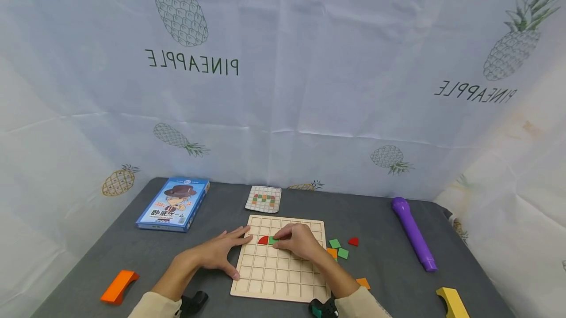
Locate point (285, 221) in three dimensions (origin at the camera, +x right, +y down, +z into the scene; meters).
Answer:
(0.007, 0.208, 0.610)

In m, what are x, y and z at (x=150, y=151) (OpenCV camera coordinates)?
(-0.405, -0.023, 0.618)

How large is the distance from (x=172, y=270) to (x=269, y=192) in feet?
1.180

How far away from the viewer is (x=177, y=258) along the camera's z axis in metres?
0.403

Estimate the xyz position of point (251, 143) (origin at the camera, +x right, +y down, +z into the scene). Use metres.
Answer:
(-0.089, -0.047, 0.569)

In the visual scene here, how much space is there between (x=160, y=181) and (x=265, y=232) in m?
0.397

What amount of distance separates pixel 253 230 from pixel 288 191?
202 millimetres

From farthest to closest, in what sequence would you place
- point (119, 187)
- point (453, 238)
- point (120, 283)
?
point (119, 187), point (453, 238), point (120, 283)

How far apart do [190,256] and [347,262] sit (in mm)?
378

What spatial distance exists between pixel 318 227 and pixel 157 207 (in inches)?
18.46

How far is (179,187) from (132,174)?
18.6 cm

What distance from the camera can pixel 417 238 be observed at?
0.559 metres

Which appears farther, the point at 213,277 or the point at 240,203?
the point at 240,203

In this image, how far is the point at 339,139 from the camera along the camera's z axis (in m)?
0.559

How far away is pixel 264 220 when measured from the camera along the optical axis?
604 millimetres

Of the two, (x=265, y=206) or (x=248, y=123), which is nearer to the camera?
(x=248, y=123)

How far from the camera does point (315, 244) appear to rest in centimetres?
47.2

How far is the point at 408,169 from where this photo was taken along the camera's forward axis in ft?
2.060

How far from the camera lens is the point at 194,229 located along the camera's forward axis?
1.872 feet

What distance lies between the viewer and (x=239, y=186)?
711 millimetres

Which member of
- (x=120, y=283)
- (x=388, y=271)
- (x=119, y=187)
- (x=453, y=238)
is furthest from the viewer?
(x=119, y=187)

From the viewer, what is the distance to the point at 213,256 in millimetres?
433

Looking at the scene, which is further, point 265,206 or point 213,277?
point 265,206
